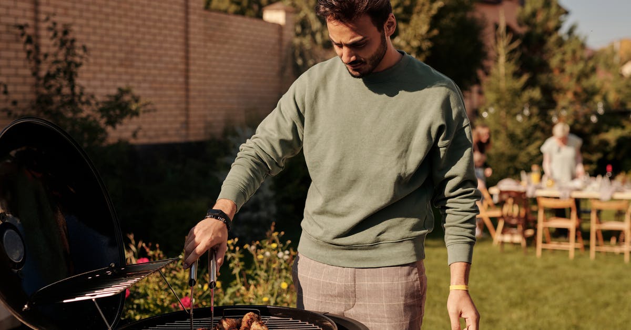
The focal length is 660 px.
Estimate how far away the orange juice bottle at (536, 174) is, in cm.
993.8
